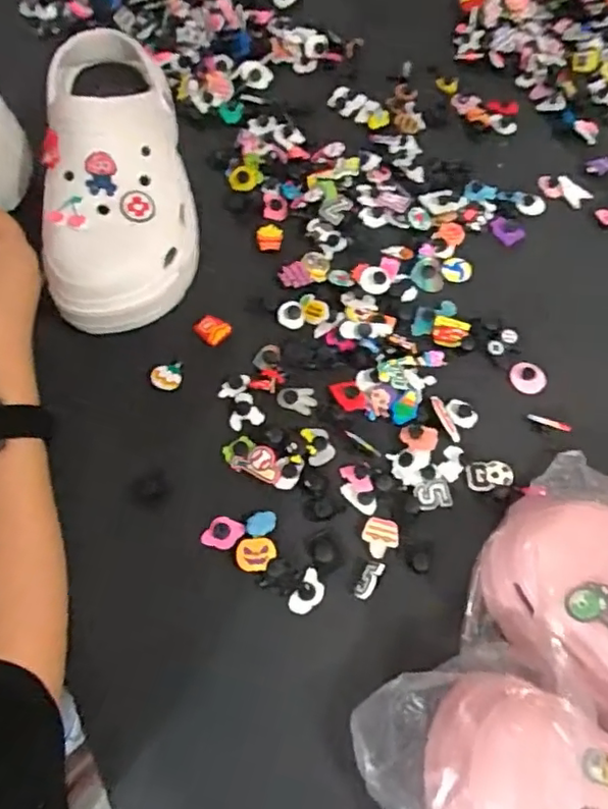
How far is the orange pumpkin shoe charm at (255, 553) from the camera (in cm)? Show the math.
Edges: (234, 555), (277, 555)
Real size ~ 2.9 cm
Size in pixels = 277 - 234 = 43 px
Focal length ~ 610 px
Distance = focal length * real size / size in pixels = 610 * 2.9 / 43 = 41.1 cm
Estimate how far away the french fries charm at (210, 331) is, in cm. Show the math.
Edges: (201, 317), (223, 342)
Real size ~ 2.6 cm
Size in pixels = sqrt((223 - 201)**2 + (342 - 317)**2) = 33 px
Distance = focal length * real size / size in pixels = 610 * 2.6 / 33 = 48.1 cm
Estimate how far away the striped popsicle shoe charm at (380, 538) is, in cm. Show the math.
Edges: (378, 517), (378, 559)
Real size ~ 2.9 cm
Size in pixels = 559 - 517 = 42 px
Distance = focal length * real size / size in pixels = 610 * 2.9 / 42 = 42.1 cm
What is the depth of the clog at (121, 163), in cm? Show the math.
Edges: (113, 29), (111, 333)
Real size ~ 23.9 cm
Size in pixels = sqrt((113 - 111)**2 + (333 - 29)**2) = 304 px
Distance = focal length * real size / size in pixels = 610 * 23.9 / 304 = 48.0 cm
